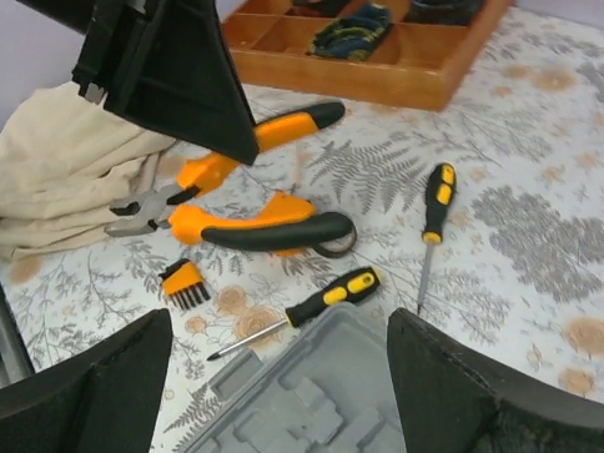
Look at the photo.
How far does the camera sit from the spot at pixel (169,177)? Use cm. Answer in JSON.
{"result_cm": 57}
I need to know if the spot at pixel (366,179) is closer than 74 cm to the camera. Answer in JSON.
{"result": true}
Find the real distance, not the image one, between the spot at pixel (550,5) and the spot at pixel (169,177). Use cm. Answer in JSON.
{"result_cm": 51}
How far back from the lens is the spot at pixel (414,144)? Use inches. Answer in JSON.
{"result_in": 20}
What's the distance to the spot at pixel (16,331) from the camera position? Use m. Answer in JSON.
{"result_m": 0.47}
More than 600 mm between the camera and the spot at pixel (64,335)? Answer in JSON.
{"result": false}
